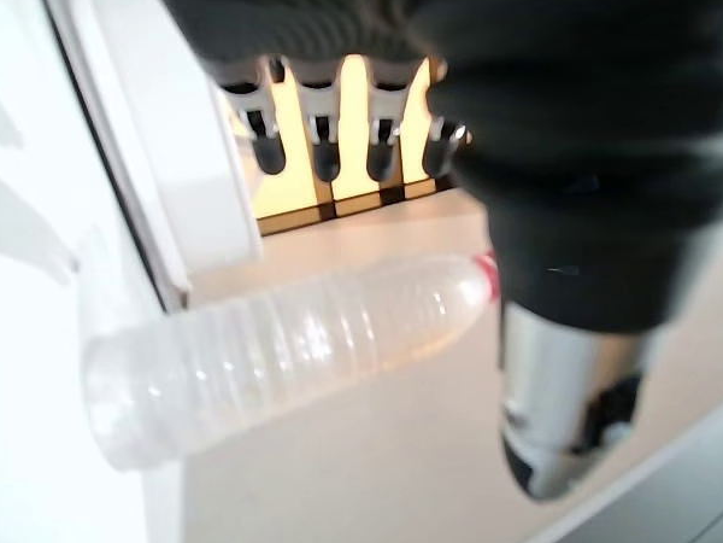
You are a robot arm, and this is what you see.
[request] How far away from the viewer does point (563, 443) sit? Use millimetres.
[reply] 68
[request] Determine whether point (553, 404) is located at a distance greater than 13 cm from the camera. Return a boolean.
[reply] False
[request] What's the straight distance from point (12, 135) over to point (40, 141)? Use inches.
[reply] 1.1
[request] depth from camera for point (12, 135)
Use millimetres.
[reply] 120
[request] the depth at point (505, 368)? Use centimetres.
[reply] 7.3
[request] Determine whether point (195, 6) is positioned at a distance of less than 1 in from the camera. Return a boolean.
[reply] False
